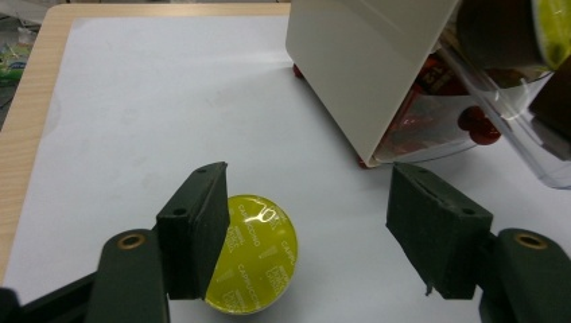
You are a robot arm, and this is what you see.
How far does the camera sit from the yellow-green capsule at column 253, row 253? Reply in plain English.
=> About 132 millimetres.
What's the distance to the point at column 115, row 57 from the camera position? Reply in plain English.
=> Around 279 millimetres.
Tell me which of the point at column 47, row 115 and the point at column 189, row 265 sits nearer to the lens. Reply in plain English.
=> Should be the point at column 189, row 265.
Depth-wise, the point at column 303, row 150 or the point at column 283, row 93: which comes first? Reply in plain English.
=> the point at column 303, row 150
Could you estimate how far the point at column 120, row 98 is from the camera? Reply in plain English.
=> The depth is 240 millimetres.
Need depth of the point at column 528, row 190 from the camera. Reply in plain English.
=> Its depth is about 233 millimetres.
